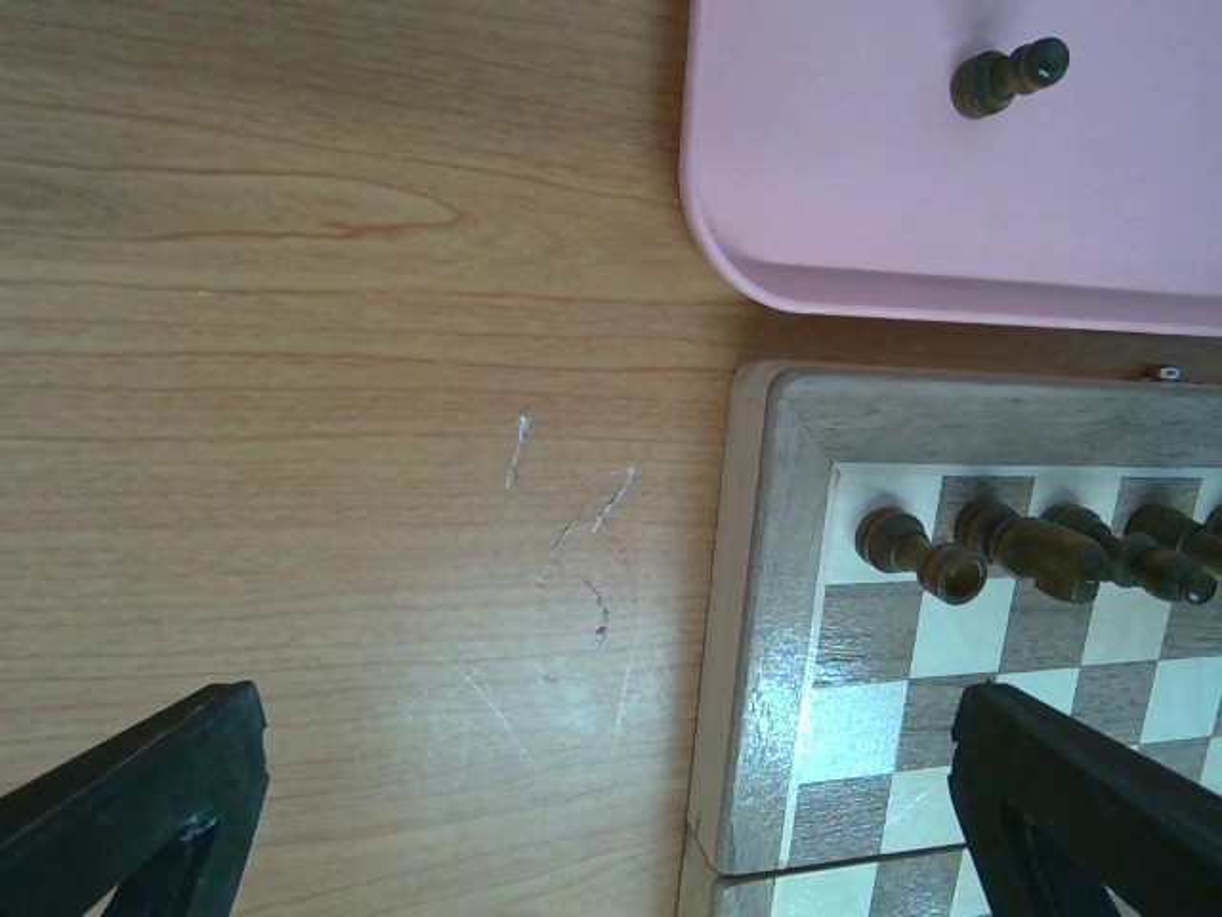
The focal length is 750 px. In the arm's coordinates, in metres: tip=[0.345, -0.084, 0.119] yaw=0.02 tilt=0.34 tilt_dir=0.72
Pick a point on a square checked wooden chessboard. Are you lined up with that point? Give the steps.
Square checked wooden chessboard: pixel (837, 667)
Going straight down, the gripper lands at: (502, 510)
Offset right in the image ≈ 0.086 m
Offset up in the image ≈ -0.044 m
Image right, in the arm's axes = (cos(yaw), sin(yaw)) = (cos(0.02), sin(0.02)) = (1.000, 0.020)
Image up, in the arm's axes = (-sin(yaw), cos(yaw)) = (-0.020, 1.000)
Move = offset right * image right + offset up * image up = 0.086 * (1.000, 0.020) + (-0.044) * (-0.020, 1.000) = (0.087, -0.042) m
New position = tip + move = (0.345, -0.084) + (0.087, -0.042) = (0.432, -0.126) m
Length of the move = sqrt(0.087^2 + (-0.042)^2) = 0.097 m
Lined up (within 0.02 m)? 0.097 >= 0.02, so no
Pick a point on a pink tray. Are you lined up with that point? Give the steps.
Pink tray: pixel (842, 195)
Going straight down, the gripper lands at: (502, 510)
Offset right in the image ≈ 0.092 m
Offset up in the image ≈ 0.081 m
Image right, in the arm's axes = (cos(yaw), sin(yaw)) = (cos(0.02), sin(0.02)) = (1.000, 0.020)
Image up, in the arm's axes = (-sin(yaw), cos(yaw)) = (-0.020, 1.000)
Move = offset right * image right + offset up * image up = 0.092 * (1.000, 0.020) + 0.081 * (-0.020, 1.000) = (0.090, 0.083) m
New position = tip + move = (0.345, -0.084) + (0.090, 0.083) = (0.435, -0.001) m
Length of the move = sqrt(0.090^2 + 0.083^2) = 0.122 m
Lined up (within 0.02 m)? 0.122 >= 0.02, so no
